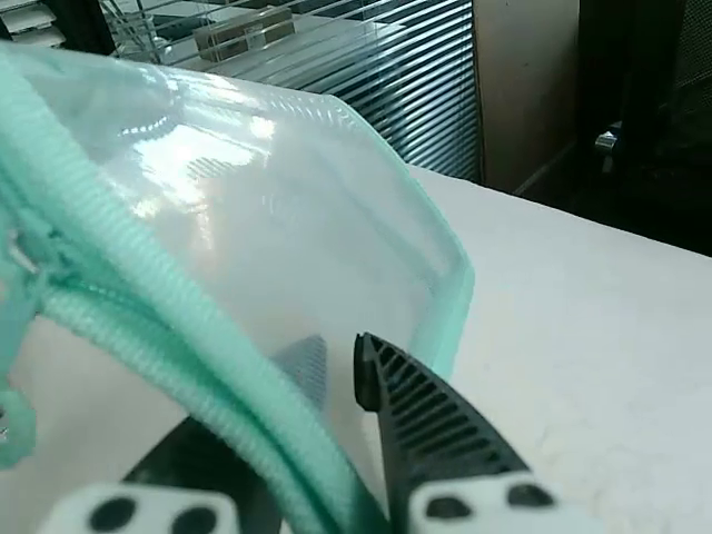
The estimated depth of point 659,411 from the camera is 12.8 inches.
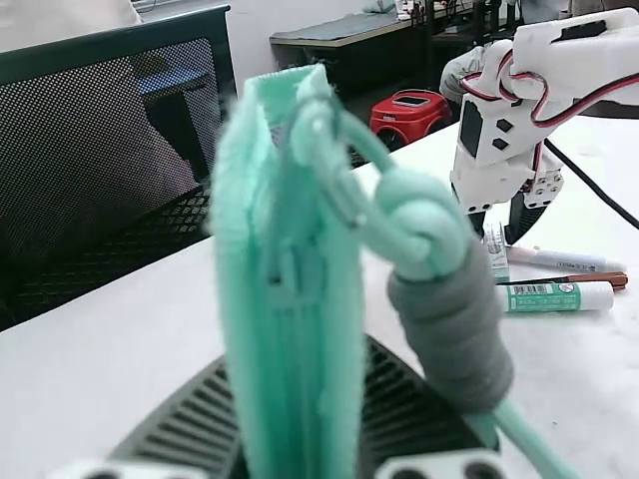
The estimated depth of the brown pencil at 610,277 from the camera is 12.9 inches.
